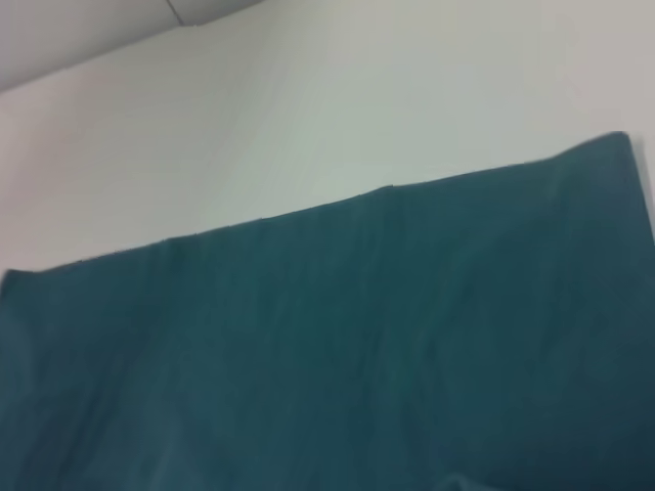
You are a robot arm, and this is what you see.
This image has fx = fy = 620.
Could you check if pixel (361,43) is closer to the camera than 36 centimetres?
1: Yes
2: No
2: No
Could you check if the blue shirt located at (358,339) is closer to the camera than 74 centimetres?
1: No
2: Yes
2: Yes
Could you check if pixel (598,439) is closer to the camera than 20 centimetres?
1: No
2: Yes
1: No
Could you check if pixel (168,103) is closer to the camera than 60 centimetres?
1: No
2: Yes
1: No
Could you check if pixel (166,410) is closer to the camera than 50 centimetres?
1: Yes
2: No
1: Yes
